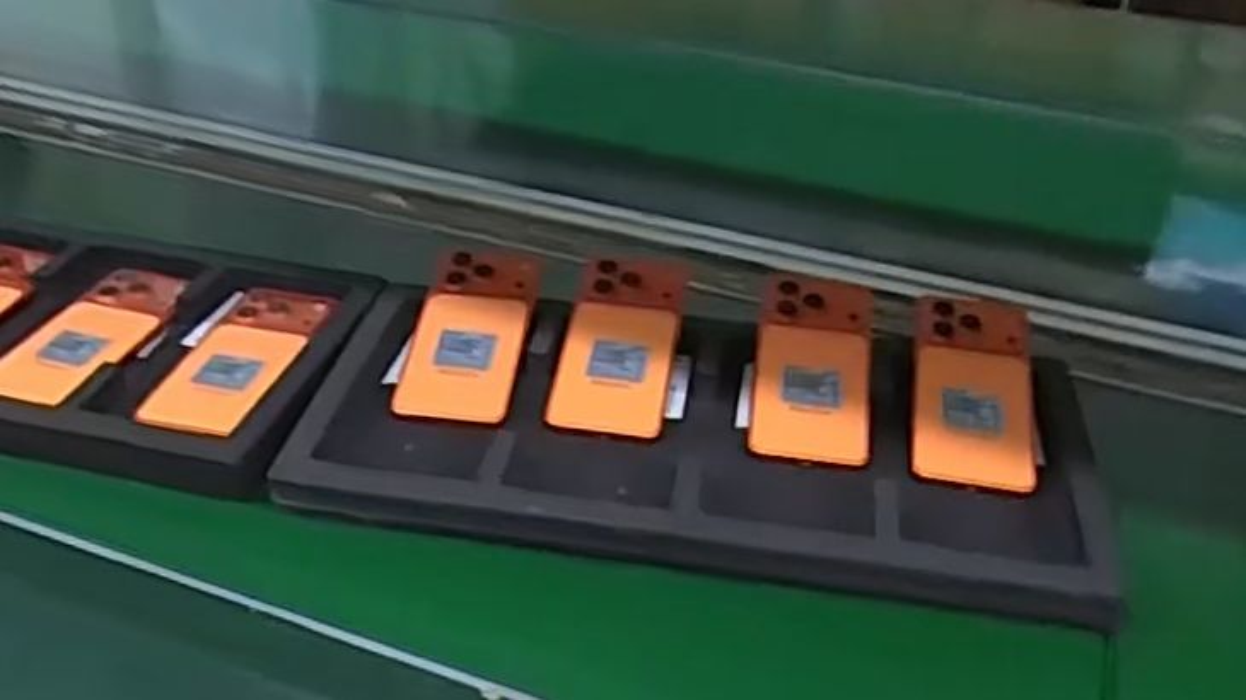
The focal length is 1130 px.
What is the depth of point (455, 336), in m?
0.79
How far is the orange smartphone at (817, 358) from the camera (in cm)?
76.7
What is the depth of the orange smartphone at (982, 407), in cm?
75.7
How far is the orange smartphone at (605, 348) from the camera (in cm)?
78.8
